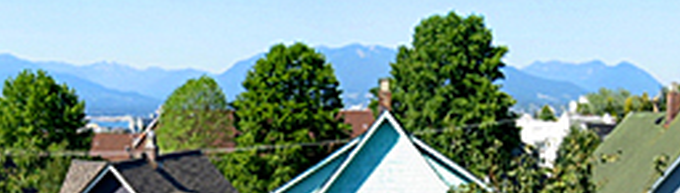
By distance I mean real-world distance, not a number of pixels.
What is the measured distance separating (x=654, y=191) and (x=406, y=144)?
9537mm

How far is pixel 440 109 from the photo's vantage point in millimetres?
60095

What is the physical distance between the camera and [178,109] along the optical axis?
72830mm

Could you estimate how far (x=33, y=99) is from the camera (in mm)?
62700

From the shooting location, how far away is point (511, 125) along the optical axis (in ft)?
198

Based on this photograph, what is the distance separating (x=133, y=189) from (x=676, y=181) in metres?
15.7

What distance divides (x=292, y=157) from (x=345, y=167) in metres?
35.7

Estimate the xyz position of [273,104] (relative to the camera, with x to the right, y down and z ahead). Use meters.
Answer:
(-3.91, 0.49, 61.05)

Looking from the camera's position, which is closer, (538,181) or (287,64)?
(538,181)

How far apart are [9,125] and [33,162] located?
4839 cm

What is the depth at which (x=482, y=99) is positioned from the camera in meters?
59.7

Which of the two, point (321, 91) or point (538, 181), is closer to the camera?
point (538, 181)

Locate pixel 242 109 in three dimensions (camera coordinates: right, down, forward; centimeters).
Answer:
(-585, 81, 6163)

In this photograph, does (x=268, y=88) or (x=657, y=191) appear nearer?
(x=657, y=191)

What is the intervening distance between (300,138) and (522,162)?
162 feet

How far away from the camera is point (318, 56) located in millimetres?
63050

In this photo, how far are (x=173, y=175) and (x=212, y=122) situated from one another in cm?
4271

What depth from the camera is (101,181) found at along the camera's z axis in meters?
26.3

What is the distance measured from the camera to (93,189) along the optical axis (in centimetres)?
2645

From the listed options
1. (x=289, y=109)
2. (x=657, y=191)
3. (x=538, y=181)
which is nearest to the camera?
(x=538, y=181)

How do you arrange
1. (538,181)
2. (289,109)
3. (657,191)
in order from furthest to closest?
(289,109)
(657,191)
(538,181)

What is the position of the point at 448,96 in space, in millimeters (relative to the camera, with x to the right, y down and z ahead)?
(6503, 3, 60246)

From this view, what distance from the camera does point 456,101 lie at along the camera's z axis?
59.6 meters
